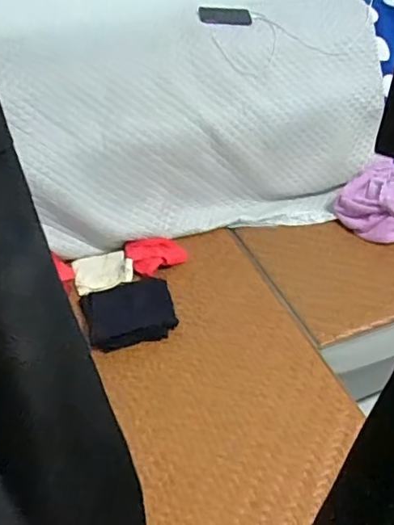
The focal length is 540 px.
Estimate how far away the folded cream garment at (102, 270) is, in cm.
152.4
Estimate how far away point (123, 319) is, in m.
1.38
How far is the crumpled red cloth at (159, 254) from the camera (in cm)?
155.0
